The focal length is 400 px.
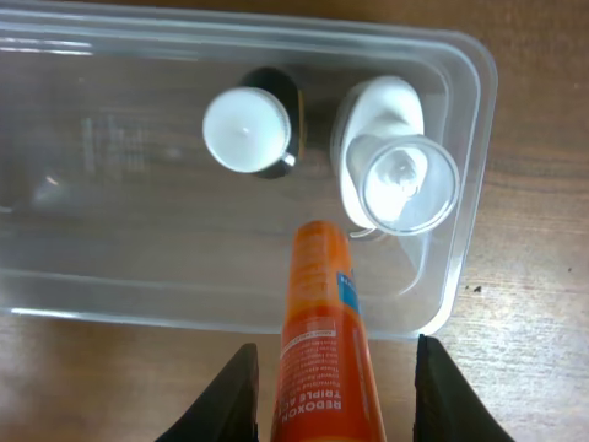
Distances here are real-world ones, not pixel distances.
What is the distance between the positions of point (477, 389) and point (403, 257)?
5.16 inches

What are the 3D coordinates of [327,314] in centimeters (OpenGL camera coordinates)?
(0.9, -2.7, -11.3)

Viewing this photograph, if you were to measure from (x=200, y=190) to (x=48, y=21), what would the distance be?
135 millimetres

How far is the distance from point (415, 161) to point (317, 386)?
2.64 inches

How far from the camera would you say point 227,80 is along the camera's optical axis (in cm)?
24.9

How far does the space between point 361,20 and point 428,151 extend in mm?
155

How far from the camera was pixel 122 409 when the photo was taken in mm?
335

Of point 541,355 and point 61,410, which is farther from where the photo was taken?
point 61,410

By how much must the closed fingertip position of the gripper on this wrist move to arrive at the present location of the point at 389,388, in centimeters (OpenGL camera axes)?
(6.9, -9.5, -21.0)

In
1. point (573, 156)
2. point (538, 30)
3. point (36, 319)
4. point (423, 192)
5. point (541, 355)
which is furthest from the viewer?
point (36, 319)

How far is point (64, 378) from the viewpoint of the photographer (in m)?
0.330

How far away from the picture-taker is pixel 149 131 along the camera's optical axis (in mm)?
263

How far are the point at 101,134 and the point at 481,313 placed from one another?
0.292m

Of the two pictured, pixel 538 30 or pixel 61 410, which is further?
pixel 61 410

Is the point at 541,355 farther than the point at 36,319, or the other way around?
the point at 36,319

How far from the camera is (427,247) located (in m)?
0.194

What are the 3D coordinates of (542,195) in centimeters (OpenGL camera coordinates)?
(16.6, 1.7, -25.6)

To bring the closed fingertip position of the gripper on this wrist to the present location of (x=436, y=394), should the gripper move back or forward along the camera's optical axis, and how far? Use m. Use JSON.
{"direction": "back", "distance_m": 0.026}

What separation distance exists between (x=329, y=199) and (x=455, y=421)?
0.212m

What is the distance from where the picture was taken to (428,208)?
117 millimetres

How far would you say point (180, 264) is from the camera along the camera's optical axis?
11.45 inches

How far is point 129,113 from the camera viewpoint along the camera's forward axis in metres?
0.260

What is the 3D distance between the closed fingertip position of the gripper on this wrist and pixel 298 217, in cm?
18.3

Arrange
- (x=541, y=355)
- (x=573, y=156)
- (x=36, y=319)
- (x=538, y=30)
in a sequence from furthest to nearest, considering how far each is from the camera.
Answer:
(x=36, y=319)
(x=541, y=355)
(x=573, y=156)
(x=538, y=30)

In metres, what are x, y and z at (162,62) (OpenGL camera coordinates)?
(-0.081, 0.098, -0.249)

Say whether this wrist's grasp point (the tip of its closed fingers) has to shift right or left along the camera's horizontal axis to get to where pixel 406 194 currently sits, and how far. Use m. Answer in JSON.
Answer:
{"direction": "right", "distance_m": 0.028}

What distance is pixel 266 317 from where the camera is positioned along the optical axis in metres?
0.299
